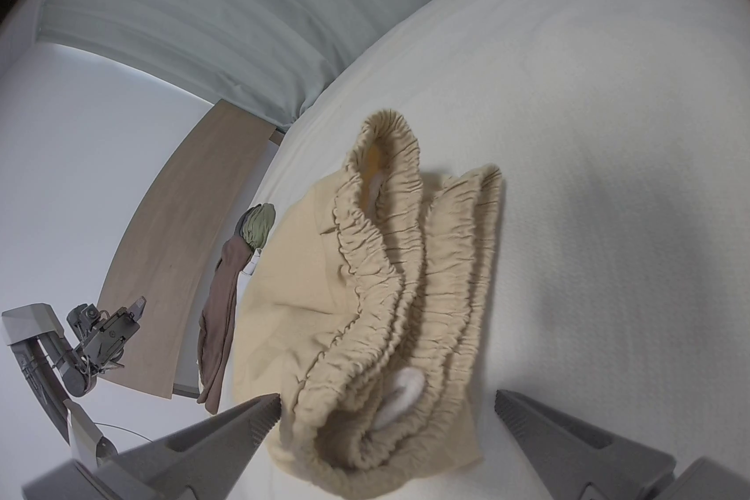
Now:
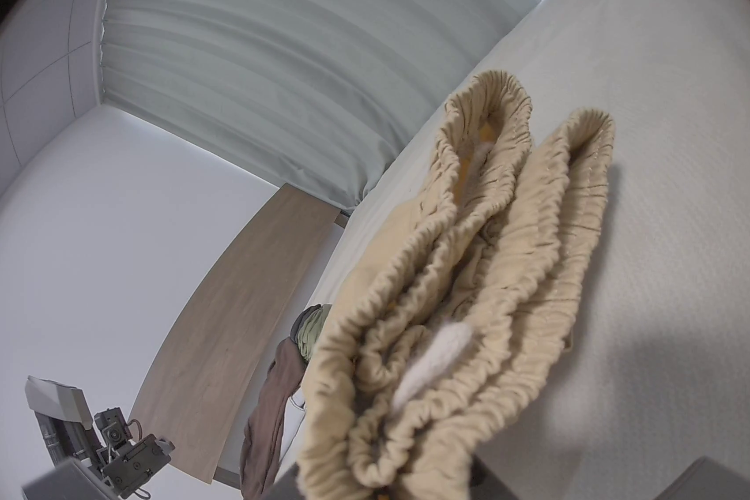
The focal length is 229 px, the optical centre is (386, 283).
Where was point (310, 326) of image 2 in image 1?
[253, 218]
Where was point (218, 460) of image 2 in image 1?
[174, 375]
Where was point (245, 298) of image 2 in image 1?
[184, 215]
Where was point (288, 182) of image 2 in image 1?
[224, 98]
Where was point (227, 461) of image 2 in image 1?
[183, 375]
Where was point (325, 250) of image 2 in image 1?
[260, 166]
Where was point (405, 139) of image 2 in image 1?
[346, 60]
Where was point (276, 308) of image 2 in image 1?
[215, 222]
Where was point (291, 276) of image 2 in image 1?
[227, 191]
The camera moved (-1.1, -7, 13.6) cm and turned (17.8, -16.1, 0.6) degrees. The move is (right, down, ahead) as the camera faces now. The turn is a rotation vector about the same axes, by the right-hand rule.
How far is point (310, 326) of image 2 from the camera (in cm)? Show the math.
In image 1: (253, 218)
Lens distortion: too large to triangulate
Estimated depth ~ 43.3 cm
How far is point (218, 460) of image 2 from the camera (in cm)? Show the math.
In image 1: (174, 375)
Lens distortion: too large to triangulate
Estimated depth ~ 57.8 cm
